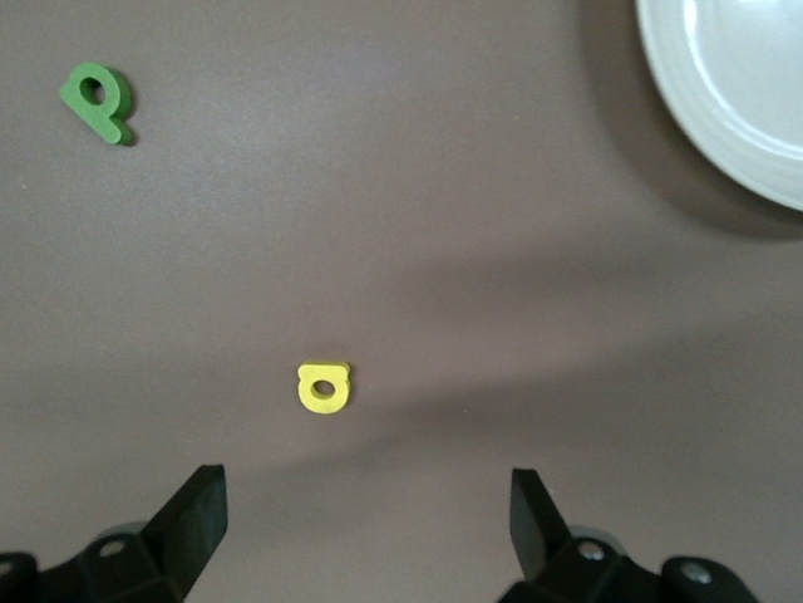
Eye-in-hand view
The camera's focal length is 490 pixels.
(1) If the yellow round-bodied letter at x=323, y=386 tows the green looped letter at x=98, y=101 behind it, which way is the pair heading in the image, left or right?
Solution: Right.
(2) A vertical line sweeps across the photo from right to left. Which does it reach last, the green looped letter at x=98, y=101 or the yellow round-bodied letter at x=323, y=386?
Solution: The green looped letter.
